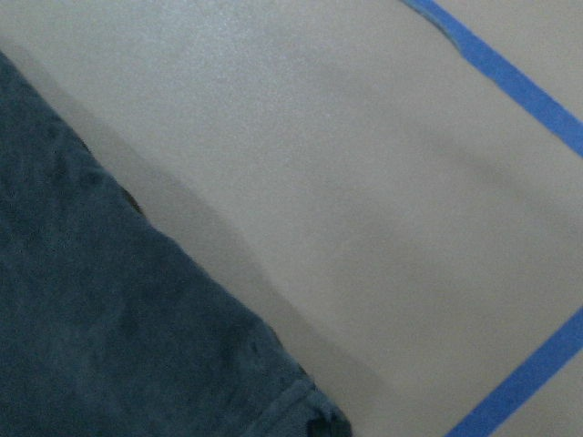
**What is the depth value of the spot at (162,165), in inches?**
Approx. 7.3 inches

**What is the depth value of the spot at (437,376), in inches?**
Approx. 6.2 inches

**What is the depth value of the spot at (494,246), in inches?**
Approx. 6.3 inches

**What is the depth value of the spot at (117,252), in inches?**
Approx. 6.9 inches

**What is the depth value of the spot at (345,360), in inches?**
Approx. 6.4 inches

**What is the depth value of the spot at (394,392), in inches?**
Approx. 6.3 inches

